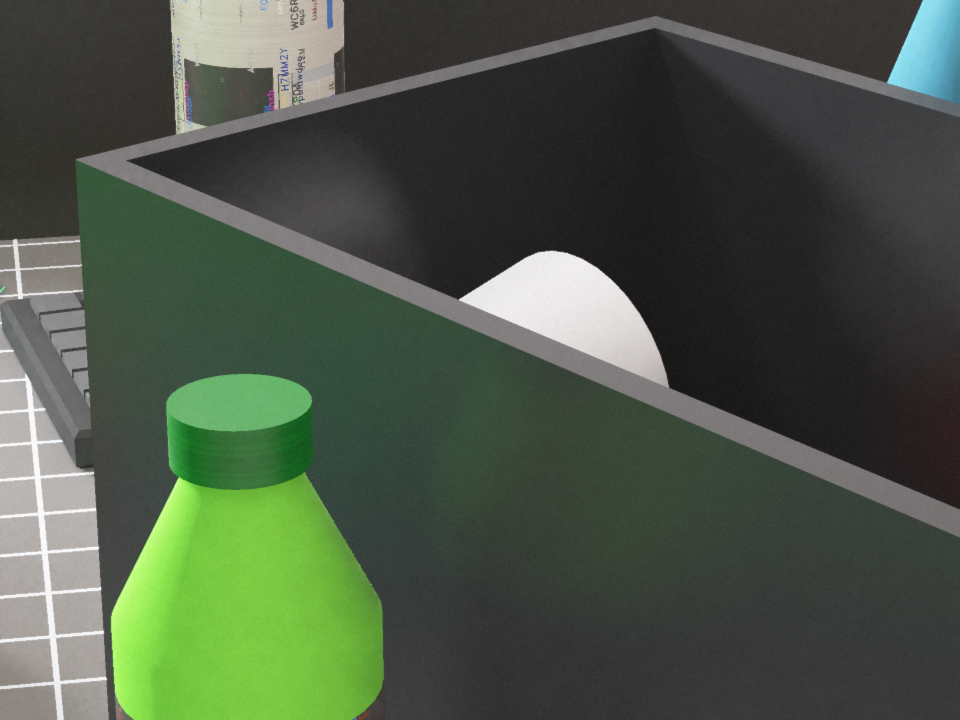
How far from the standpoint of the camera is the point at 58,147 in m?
1.256

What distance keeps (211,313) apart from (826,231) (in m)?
0.193

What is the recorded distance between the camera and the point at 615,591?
58.4 cm

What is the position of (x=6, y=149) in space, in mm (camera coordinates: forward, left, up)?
(1252, 209, 93)

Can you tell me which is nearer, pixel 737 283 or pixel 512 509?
pixel 512 509

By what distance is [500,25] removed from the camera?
1272mm

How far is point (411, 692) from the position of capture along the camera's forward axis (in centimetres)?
65.0

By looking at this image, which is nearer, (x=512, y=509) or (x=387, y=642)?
(x=512, y=509)

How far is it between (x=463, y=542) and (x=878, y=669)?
120 millimetres

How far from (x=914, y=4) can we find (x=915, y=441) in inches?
22.26

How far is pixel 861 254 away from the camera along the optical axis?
0.774m

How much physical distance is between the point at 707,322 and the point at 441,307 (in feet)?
0.756

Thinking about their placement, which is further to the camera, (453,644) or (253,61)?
(253,61)

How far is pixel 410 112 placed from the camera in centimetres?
76.1

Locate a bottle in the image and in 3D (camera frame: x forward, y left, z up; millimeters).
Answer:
(246, 574), at (580, 48, -44)

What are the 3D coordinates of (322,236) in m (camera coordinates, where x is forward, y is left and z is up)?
(0.753, 0.042, 0.033)

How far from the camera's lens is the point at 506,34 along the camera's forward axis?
1274mm

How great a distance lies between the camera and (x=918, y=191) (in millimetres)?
752
